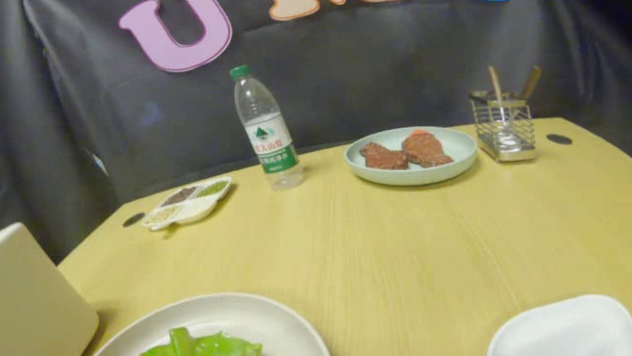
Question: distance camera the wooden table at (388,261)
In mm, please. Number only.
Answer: 291

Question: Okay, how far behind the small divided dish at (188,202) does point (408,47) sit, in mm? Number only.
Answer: 128

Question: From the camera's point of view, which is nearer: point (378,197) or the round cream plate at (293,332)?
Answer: round cream plate at (293,332)

